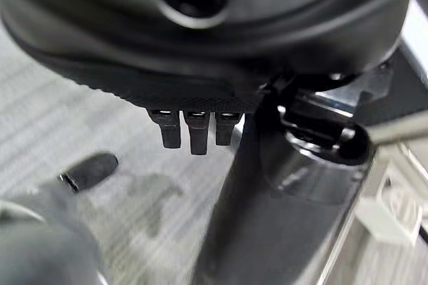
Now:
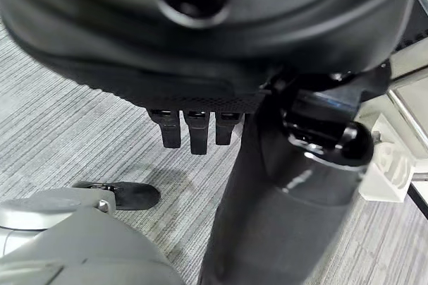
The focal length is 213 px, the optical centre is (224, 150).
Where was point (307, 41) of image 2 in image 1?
on the gripper
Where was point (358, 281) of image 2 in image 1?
out of view
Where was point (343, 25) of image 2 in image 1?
on the gripper
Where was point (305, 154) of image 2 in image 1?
moved
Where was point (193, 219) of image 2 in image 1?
hidden
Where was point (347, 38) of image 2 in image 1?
on the gripper
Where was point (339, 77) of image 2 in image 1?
on the gripper
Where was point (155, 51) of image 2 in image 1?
on the gripper
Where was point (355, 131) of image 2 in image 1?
on the gripper
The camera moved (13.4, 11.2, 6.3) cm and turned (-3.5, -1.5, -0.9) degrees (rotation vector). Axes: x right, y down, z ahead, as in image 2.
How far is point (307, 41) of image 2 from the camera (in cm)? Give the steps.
In image 1: it moves with the camera, so can't triangulate
Depth by eye ≈ 4.9 cm
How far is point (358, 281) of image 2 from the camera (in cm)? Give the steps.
In image 1: out of view, so can't triangulate
Depth by eye ≈ 76.2 cm
